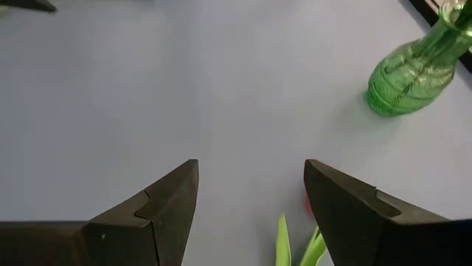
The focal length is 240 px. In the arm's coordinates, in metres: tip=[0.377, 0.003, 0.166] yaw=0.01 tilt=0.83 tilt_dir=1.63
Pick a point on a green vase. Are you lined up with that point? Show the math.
Green vase: at (409, 74)
Spot straight below the gripper: (252, 218)
Offset right in the image ≈ 0.168 m
Offset up in the image ≈ 0.131 m
Image right, in the arm's axes = (cos(yaw), sin(yaw)) = (cos(0.01), sin(0.01)) = (1.000, 0.010)
Image up, in the arm's axes = (-sin(yaw), cos(yaw)) = (-0.010, 1.000)
Move = offset right × image right + offset up × image up = 0.168 × (1.000, 0.010) + 0.131 × (-0.010, 1.000) = (0.167, 0.133) m
New position = tip + move = (0.377, 0.003) + (0.167, 0.133) = (0.544, 0.136) m
Length of the move = √(0.167² + 0.133²) = 0.213 m
Lined up (within 0.02 m)? 0.213 ≥ 0.02, so no
